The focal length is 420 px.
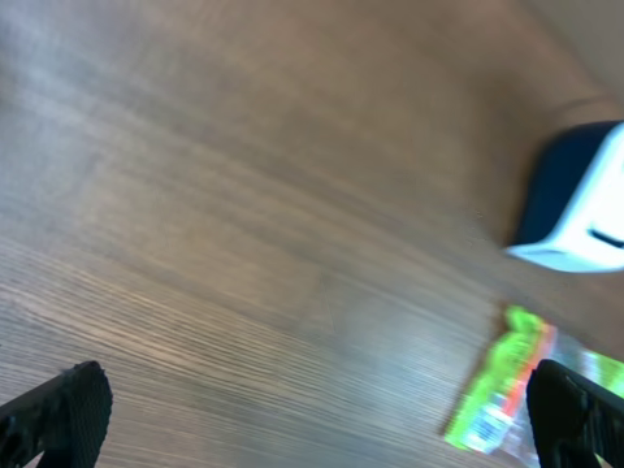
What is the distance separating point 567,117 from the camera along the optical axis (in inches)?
15.37

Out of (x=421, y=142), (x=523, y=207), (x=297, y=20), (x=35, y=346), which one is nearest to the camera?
(x=35, y=346)

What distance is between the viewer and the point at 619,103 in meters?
0.417

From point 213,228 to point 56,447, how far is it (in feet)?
0.660

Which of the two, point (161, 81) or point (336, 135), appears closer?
point (161, 81)

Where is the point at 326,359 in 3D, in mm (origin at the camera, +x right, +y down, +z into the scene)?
(11, 92, 310)

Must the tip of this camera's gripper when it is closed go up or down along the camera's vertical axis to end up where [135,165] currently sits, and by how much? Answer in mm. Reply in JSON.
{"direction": "up", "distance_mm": 75}

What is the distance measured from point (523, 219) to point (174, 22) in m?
0.306

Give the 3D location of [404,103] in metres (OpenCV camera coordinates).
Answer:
(0.072, -0.101, 0.325)

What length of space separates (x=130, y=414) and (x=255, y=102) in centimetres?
21.4

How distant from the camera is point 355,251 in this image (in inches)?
12.39

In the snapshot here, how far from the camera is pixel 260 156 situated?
28.5cm

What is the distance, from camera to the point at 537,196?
1.125ft

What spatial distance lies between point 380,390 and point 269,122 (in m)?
0.218

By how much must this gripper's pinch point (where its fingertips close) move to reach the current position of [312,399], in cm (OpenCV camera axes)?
(-0.1, 8.7, 21.2)

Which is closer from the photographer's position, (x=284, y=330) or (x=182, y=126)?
(x=182, y=126)

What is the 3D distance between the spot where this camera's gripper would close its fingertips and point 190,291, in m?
0.194

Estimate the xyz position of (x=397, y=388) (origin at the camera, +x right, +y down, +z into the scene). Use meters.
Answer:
(0.068, 0.123, 0.334)

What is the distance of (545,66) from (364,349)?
301 mm

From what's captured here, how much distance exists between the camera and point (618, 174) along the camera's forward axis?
29.8cm

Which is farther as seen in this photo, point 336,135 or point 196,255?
point 336,135

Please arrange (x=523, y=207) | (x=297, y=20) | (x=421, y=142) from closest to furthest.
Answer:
(x=297, y=20) < (x=421, y=142) < (x=523, y=207)

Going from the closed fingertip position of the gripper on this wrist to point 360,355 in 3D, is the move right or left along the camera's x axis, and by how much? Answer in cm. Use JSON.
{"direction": "right", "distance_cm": 3.6}

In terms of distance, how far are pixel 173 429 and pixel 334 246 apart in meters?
0.162

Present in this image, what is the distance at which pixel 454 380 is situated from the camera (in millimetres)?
355

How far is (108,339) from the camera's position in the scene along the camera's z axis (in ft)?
0.840

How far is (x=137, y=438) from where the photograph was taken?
0.264m
